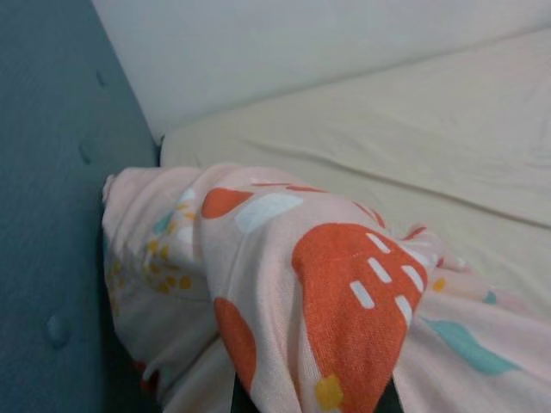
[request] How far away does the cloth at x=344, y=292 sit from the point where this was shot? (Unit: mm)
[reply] 76
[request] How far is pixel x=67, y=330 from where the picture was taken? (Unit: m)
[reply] 0.270
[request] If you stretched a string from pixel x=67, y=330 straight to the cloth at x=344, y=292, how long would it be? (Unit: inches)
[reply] 10.7
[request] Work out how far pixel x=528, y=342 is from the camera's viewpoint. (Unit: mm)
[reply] 106
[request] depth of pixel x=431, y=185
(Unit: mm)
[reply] 632
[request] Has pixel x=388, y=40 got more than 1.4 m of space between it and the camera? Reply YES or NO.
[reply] NO.
